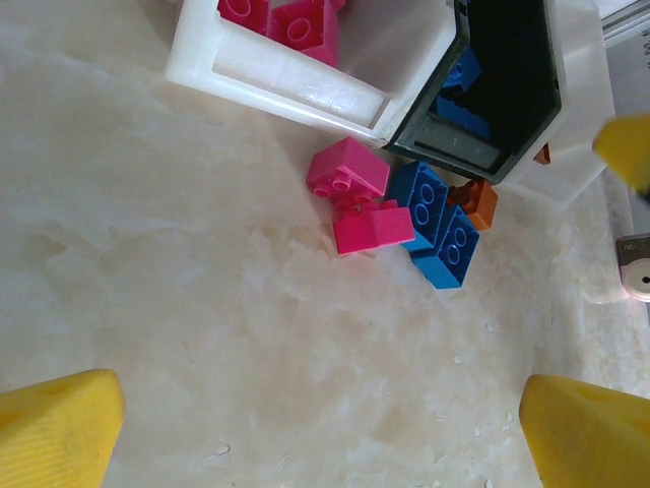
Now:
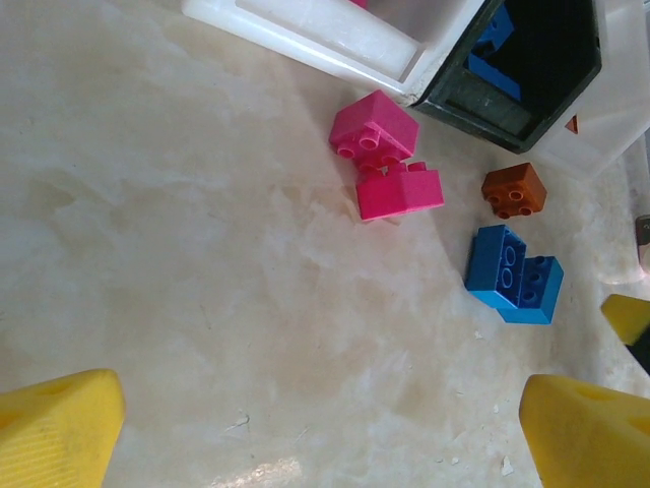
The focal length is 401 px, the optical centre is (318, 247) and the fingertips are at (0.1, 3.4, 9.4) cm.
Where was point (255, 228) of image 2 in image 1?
[235, 266]
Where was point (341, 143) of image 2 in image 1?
[317, 184]
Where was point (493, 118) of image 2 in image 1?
[462, 155]
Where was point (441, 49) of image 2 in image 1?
[406, 98]
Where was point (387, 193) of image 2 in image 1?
[361, 230]
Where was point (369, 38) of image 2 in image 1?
[338, 91]
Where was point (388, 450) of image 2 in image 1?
[368, 476]
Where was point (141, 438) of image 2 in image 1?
[125, 469]
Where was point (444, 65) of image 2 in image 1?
[410, 112]
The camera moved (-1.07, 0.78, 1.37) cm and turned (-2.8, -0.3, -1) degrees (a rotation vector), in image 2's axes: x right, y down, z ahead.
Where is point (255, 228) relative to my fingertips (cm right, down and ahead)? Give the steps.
Match in image 1: (235, 266)
Lens distortion: small
With the camera's turn undone = (235, 266) rotated by (2.8, 0.3, 1) degrees = (237, 245)
Disparity in x = 237 - 255 = -18 px
Pixels from centre = 237 - 318 = -81 px
Depth = (focal length * move right - pixels from centre * move ahead) / disparity = (401 * (-1.07) - (-81) * 1.37) / (-18) = (-429.07 - (-110.97)) / (-18) = -318.1 / (-18) = 17.7 cm
Right of the camera = (x - centre x) * depth / focal length = (255 - 318) * 17.7 / 401 = -2.8 cm
Down from the camera = (y - centre y) * depth / focal length = (228 - 247) * 17.7 / 401 = -0.8 cm
From the fingertips = (right, down, depth) - fingertips = (-2.8, -0.8, 17.7) - (0.1, 3.4, 9.4) = (-2.9, -4.2, 8.3) cm
Would closing now pinch that exact spot? no
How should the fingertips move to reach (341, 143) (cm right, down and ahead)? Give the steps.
Match in image 1: (317, 184)
Lens distortion: small
With the camera's turn undone = (317, 184) rotated by (2.8, 0.3, 1) degrees = (320, 164)
Disparity in x = 320 - 341 = -21 px
Pixels from centre = 320 - 318 = 2 px
Depth = (focal length * move right - pixels from centre * move ahead) / disparity = (401 * (-1.07) - 2 * 1.37) / (-21) = (-429.07 - 2.74) / (-21) = -431.81 / (-21) = 20.6 cm
Right of the camera = (x - centre x) * depth / focal length = (341 - 318) * 20.6 / 401 = 1.2 cm
Down from the camera = (y - centre y) * depth / focal length = (143 - 247) * 20.6 / 401 = -5.3 cm
From the fingertips = (right, down, depth) - fingertips = (1.2, -5.3, 20.6) - (0.1, 3.4, 9.4) = (1.1, -8.7, 11.2) cm
Would closing now pinch that exact spot? no
